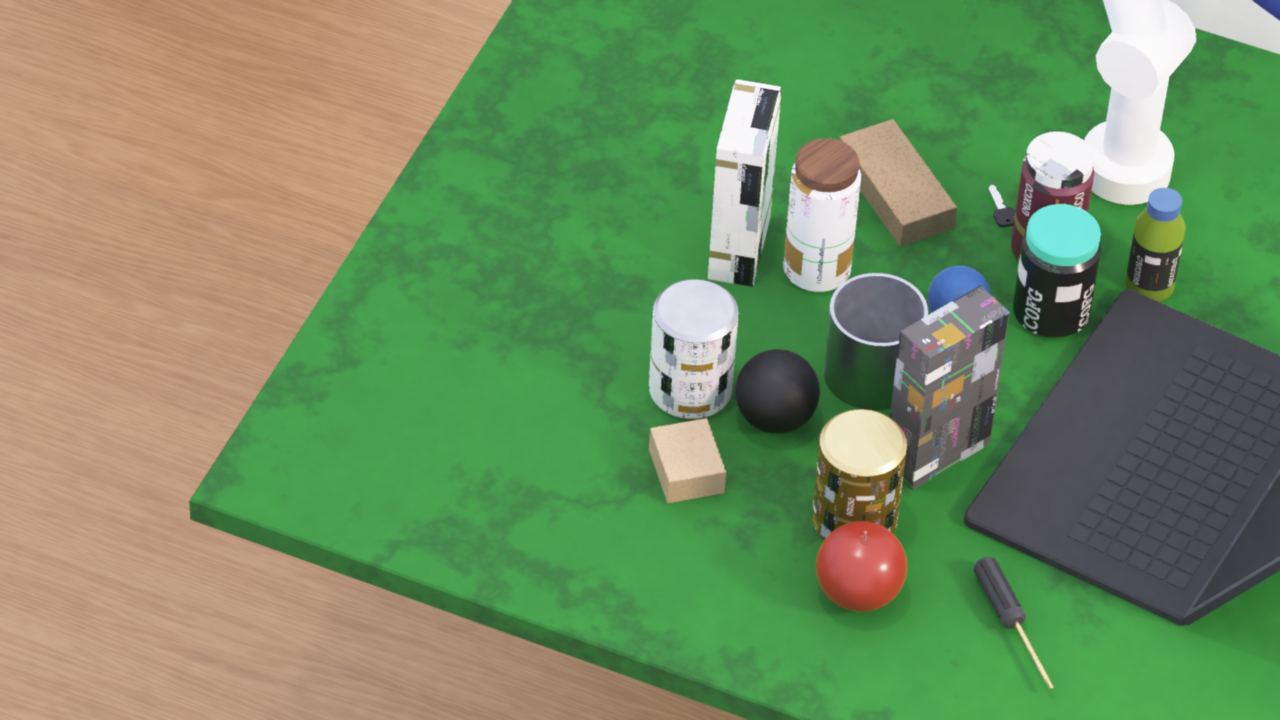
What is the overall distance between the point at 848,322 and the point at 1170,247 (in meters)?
0.298

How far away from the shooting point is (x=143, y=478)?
4.795 m

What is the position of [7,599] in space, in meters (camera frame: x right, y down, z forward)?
(-0.670, 0.254, 4.678)

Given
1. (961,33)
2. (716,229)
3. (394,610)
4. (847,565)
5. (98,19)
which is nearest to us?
(847,565)

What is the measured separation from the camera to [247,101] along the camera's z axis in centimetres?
518.2

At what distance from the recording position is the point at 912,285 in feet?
12.801

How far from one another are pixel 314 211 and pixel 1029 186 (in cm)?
132.1

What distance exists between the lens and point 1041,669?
146.26 inches

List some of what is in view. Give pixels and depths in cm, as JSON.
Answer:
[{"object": "can", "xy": [693, 349], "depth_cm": 382.8}, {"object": "box", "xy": [948, 383], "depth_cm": 377.6}]

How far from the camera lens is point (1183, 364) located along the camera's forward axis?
3.951 metres

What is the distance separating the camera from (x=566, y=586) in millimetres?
3773

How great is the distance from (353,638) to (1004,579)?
1.088 metres

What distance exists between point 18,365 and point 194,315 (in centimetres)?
20.6

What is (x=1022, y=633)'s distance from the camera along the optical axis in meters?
3.740

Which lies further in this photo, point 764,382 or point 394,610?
point 394,610

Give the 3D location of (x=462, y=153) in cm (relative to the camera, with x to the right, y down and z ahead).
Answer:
(-16.5, -19.2, 410.9)

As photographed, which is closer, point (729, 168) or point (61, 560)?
point (729, 168)

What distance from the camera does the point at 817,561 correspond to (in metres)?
3.747
